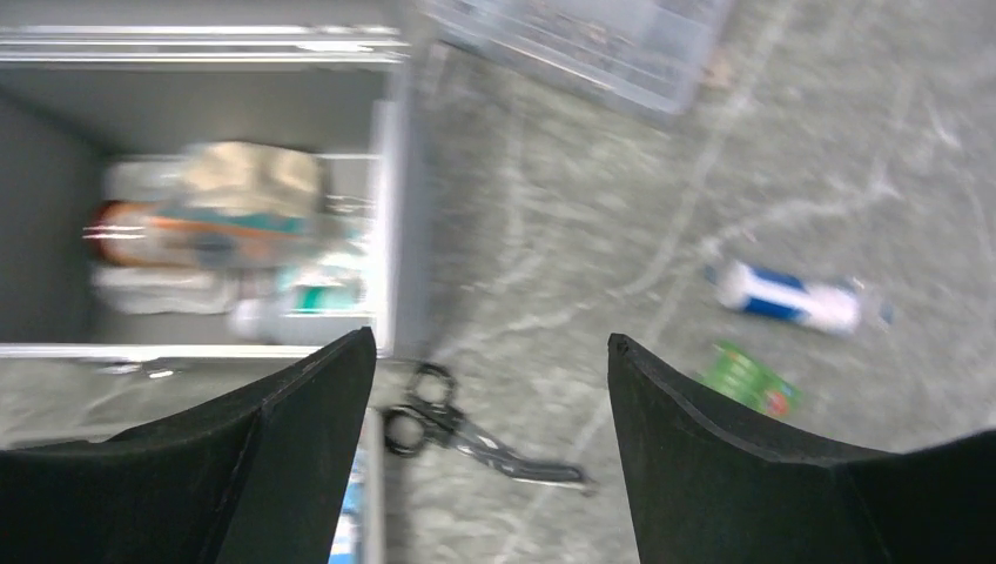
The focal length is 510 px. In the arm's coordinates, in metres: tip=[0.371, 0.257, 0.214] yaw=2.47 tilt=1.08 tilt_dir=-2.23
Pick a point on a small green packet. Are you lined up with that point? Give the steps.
Small green packet: pixel (738, 376)
Going straight down, the gripper lands at: (511, 370)
Error right in the picture ≈ 0.148 m
Error up in the picture ≈ -0.005 m
Picture right, in the arm's axes = (cos(yaw), sin(yaw)) = (cos(2.47), sin(2.47)) = (-0.783, 0.622)
Picture up, in the arm's axes = (-sin(yaw), cos(yaw)) = (-0.622, -0.783)
Move = error right × picture right + error up × picture up = 0.148 × (-0.783, 0.622) + (-0.005) × (-0.622, -0.783) = (-0.113, 0.096) m
Goal = tip + move = (0.371, 0.257) + (-0.113, 0.096) = (0.258, 0.353) m
Length of the move = √((-0.113)² + 0.096²) = 0.148 m
Lined up (within 0.02 m)? 0.148 ≥ 0.02, so no
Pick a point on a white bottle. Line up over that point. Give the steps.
White bottle: pixel (305, 316)
Going straight down, the gripper lands at: (511, 370)
Error right in the picture ≈ -0.141 m
Error up in the picture ≈ 0.037 m
Picture right, in the arm's axes = (cos(yaw), sin(yaw)) = (cos(2.47), sin(2.47)) = (-0.783, 0.622)
Picture up, in the arm's axes = (-sin(yaw), cos(yaw)) = (-0.622, -0.783)
Move = error right × picture right + error up × picture up = -0.141 × (-0.783, 0.622) + 0.037 × (-0.622, -0.783) = (0.087, -0.117) m
Goal = tip + move = (0.371, 0.257) + (0.087, -0.117) = (0.458, 0.140) m
Length of the move = √(0.087² + (-0.117)²) = 0.146 m
Already lined up (within 0.02 m)? 0.146 ≥ 0.02, so no
